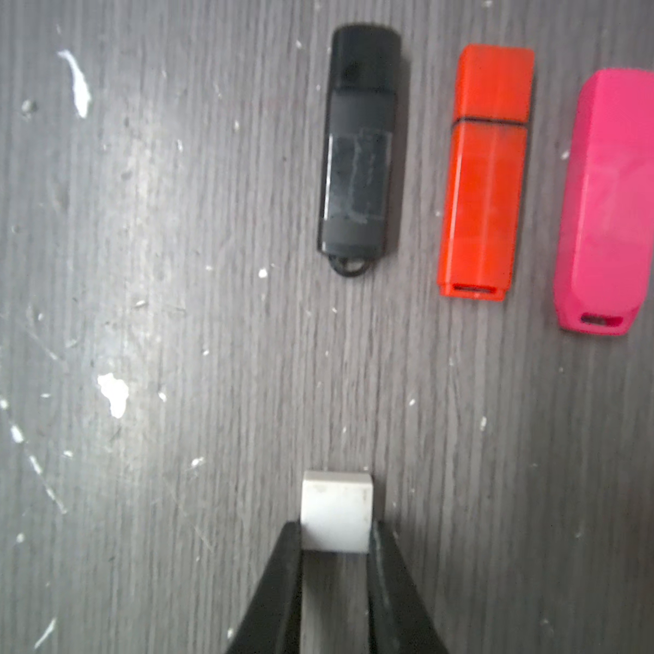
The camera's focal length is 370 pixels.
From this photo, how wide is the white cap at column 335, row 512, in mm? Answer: Close to 18 mm.
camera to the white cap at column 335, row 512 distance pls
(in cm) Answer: Maybe 9 cm.
